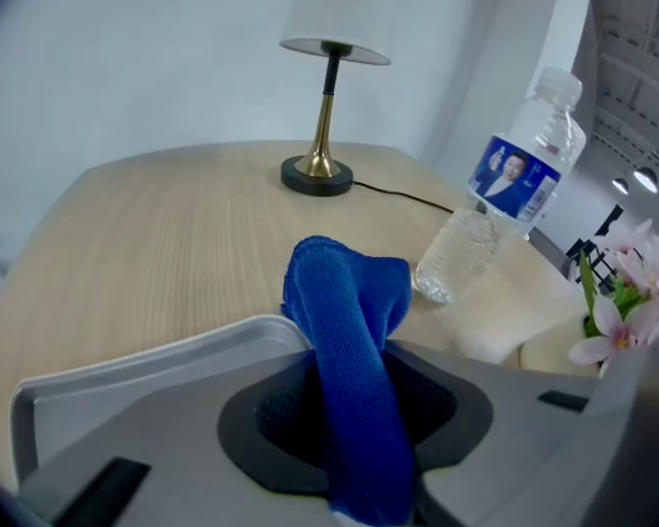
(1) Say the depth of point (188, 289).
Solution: approximately 16.2 cm
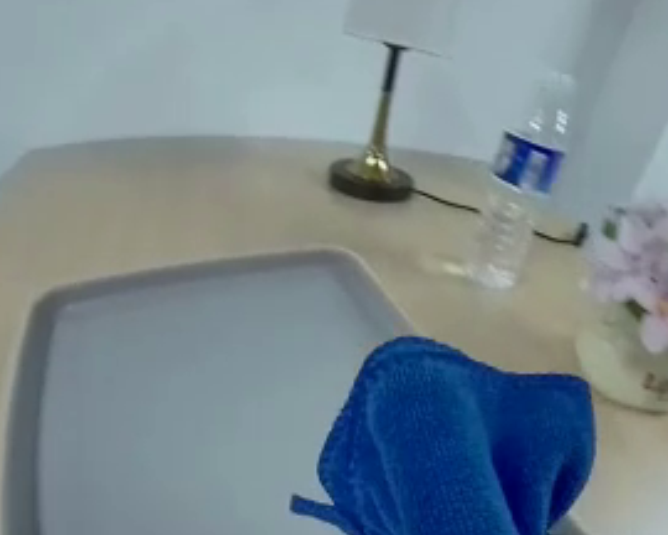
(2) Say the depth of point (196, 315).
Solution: approximately 28.8 cm
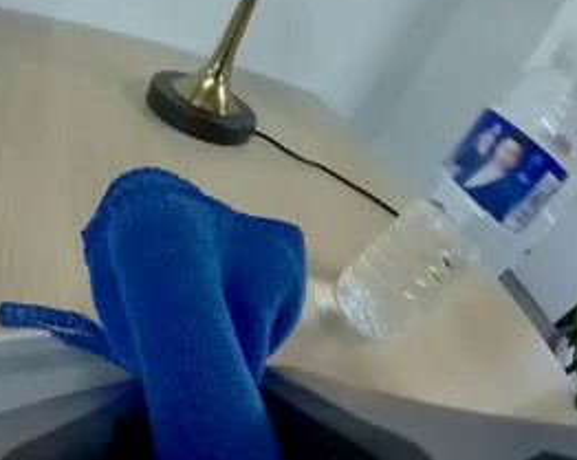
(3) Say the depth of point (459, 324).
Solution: approximately 34.0 cm
